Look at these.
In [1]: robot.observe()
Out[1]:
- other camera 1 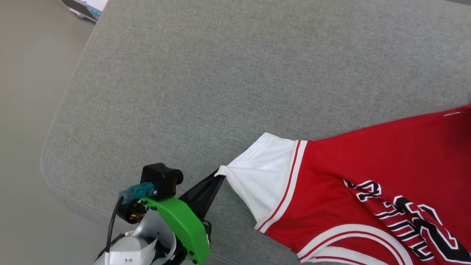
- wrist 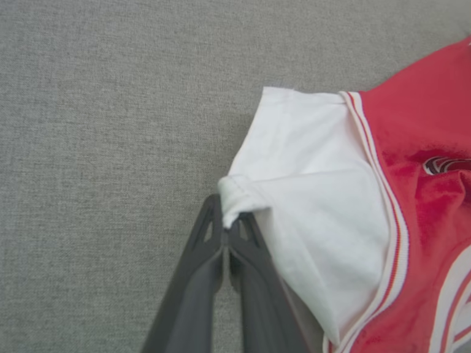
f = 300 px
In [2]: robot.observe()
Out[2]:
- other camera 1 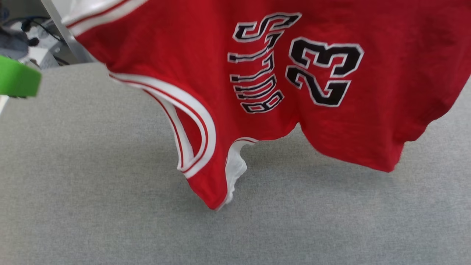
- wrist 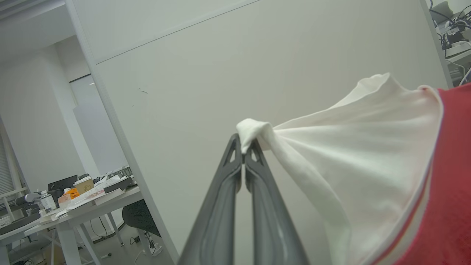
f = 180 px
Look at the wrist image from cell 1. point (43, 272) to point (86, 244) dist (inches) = 0.9
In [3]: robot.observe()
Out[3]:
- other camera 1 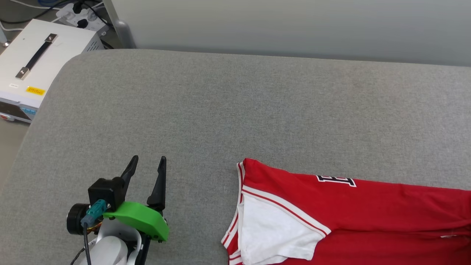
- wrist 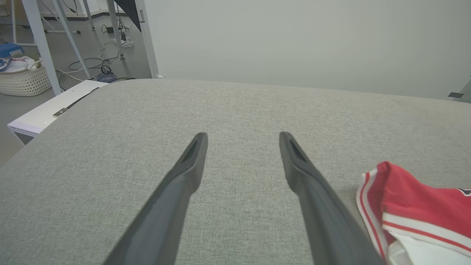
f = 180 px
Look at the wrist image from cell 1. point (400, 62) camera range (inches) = 10.5
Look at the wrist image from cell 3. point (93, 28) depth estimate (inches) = 77.7
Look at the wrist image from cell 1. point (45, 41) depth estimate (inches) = 6.6
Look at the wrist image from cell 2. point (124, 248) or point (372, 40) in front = point (372, 40)
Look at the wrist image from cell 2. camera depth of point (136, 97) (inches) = 23.2
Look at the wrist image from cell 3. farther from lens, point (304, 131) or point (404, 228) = point (304, 131)
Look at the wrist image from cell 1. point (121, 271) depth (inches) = 5.7
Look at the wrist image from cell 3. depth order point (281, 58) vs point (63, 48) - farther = point (63, 48)
